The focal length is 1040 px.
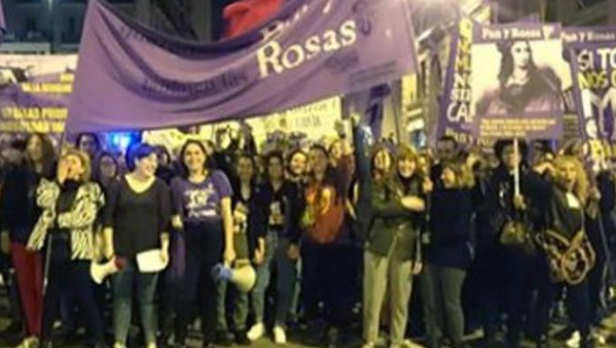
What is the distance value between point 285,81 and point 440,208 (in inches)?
69.6

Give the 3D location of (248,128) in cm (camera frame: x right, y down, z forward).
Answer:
(-105, -80, 1829)

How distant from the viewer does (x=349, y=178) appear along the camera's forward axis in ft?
34.0

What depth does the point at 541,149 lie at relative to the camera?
10919mm

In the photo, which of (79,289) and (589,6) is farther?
(589,6)

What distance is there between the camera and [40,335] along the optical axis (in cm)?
899

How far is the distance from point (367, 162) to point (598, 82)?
2386 mm

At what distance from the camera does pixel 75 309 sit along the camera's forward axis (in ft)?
34.1

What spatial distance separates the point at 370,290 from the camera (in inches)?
369

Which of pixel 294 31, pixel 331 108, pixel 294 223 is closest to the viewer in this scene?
pixel 294 31

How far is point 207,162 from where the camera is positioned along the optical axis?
1000cm

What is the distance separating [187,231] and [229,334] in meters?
1.33

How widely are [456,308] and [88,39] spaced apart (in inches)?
151

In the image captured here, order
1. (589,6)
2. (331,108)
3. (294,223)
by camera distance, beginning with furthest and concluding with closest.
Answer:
(589,6) > (331,108) > (294,223)

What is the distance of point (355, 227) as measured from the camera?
9853mm

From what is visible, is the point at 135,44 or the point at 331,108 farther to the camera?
the point at 331,108

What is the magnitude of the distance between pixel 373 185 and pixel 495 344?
1910mm

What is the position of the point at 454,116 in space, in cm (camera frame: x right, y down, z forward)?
(173, -68, 1257)

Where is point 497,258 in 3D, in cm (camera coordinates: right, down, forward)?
(171, 77, 966)

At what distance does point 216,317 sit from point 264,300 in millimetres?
1260

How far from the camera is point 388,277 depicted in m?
9.42

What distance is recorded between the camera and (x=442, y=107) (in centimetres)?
1197
